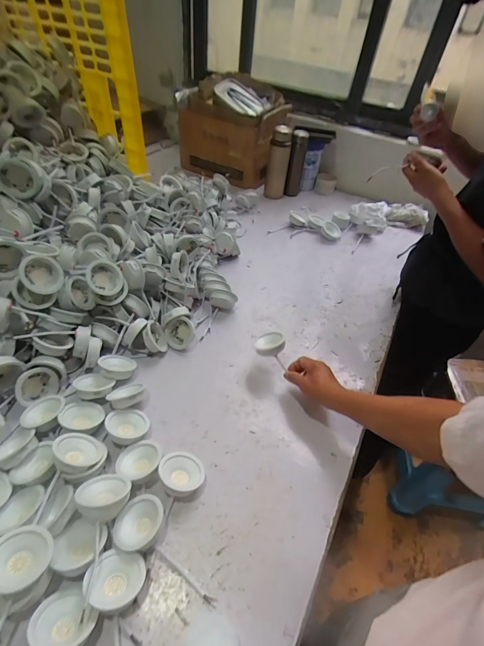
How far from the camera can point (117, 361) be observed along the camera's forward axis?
2.209 feet

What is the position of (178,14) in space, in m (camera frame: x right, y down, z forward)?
(-0.263, -1.277, 1.379)

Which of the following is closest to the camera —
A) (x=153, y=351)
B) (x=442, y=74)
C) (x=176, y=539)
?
(x=176, y=539)

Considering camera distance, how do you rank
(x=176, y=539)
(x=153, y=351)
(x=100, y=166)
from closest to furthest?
(x=176, y=539) < (x=153, y=351) < (x=100, y=166)

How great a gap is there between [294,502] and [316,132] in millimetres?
1229

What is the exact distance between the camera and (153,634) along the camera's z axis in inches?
16.30

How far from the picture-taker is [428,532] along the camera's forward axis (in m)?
1.178

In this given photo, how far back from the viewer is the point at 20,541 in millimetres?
419

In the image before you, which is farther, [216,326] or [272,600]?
[216,326]

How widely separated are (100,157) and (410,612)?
1043 millimetres

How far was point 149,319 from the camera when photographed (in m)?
0.717

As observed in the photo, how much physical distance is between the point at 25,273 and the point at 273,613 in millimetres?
653

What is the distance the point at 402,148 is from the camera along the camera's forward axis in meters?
1.282

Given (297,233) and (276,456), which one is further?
(297,233)

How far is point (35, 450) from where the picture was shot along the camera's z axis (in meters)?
0.532

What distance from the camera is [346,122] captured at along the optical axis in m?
1.234

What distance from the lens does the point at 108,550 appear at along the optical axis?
45.1 centimetres

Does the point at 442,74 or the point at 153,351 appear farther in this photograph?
the point at 442,74

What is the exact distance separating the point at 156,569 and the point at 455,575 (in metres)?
0.363

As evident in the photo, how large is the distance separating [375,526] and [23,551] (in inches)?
45.75

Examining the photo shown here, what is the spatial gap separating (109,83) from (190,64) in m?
0.771

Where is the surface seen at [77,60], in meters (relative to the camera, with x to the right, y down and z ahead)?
(-0.421, -0.671, 0.852)

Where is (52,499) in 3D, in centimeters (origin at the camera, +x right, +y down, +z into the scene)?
(-28.0, 26.1, 49.3)
